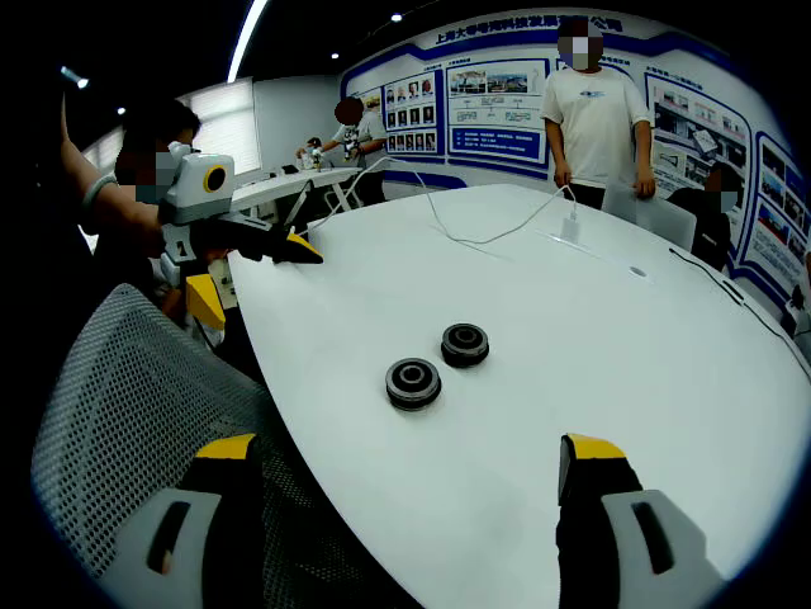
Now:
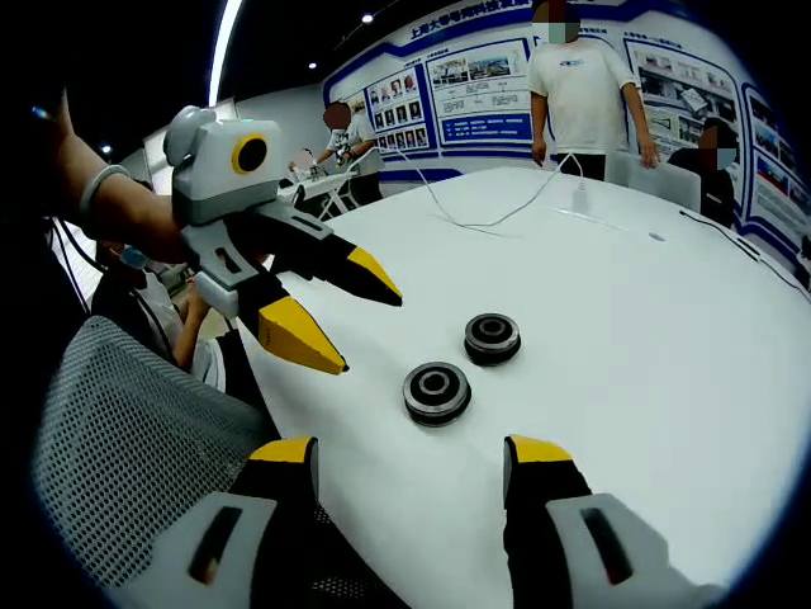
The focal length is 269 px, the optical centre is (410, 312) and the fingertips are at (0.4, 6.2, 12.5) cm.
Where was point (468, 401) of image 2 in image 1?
[439, 392]
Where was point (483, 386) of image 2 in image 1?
[453, 383]
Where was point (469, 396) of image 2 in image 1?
[439, 388]
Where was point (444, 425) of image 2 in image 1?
[416, 410]
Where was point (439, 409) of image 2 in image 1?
[413, 395]
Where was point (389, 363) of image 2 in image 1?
[374, 354]
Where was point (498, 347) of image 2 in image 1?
[469, 352]
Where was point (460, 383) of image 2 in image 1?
[433, 377]
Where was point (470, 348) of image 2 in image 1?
[445, 350]
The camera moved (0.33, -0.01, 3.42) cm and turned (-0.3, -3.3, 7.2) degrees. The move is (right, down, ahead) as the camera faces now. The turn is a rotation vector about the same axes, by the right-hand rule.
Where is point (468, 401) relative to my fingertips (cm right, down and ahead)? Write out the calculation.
Same point in image 1: (439, 392)
Lens distortion: too large to triangulate
Depth by eye ≈ 16.4 cm
Right of the camera ≈ 3.8 cm
Down from the camera ≈ 5.7 cm
Offset = (right, down, depth) − fingertips = (3.8, 5.7, 16.4) − (0.4, 6.2, 12.5) = (3.4, -0.5, 3.9) cm
If I closed now, would that point be between the fingertips? no
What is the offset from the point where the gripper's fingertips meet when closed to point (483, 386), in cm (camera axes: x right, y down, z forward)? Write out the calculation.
Same point in image 1: (453, 383)
Lens distortion: too large to triangulate
Depth by eye ≈ 18.0 cm
Right of the camera ≈ 5.1 cm
Down from the camera ≈ 5.2 cm
Offset = (right, down, depth) − fingertips = (5.1, 5.2, 18.0) − (0.4, 6.2, 12.5) = (4.7, -1.0, 5.5) cm
If I closed now, would that point be between the fingertips? no
